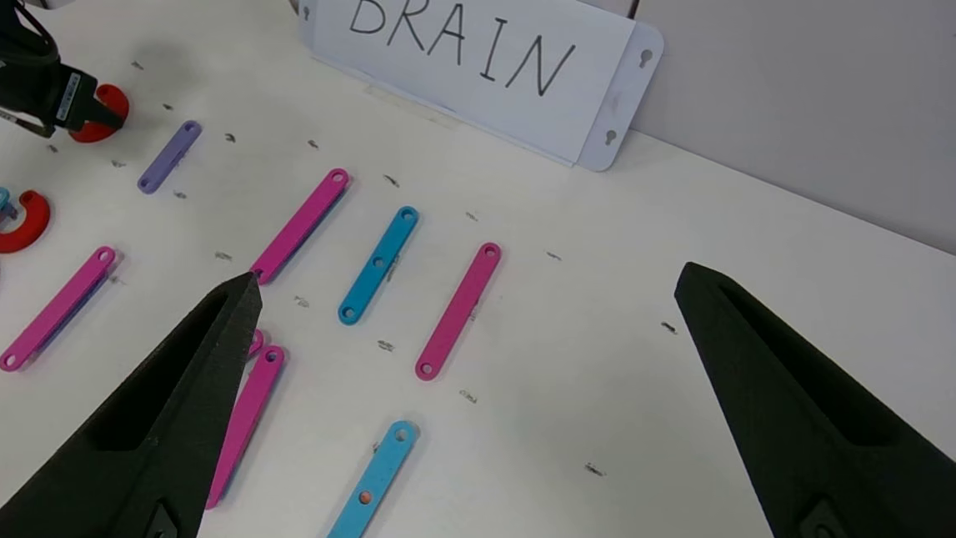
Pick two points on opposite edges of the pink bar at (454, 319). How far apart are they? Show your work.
Real span ≈ 13.0 cm
Opposite edges: (421, 379), (496, 244)
Span in pixels = √((496 - 421)² + (379 - 244)²) = 154 px
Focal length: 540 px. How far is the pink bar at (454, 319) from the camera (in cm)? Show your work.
Distance = focal length · real span / span in pixels = 540 · 13.0 / 154 = 45.6 cm
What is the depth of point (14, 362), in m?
0.445
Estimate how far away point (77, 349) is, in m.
0.456
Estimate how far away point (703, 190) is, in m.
0.465
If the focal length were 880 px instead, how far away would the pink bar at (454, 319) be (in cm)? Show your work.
Distance = focal length · real span / span in pixels = 880 · 13.0 / 154 = 74.3 cm
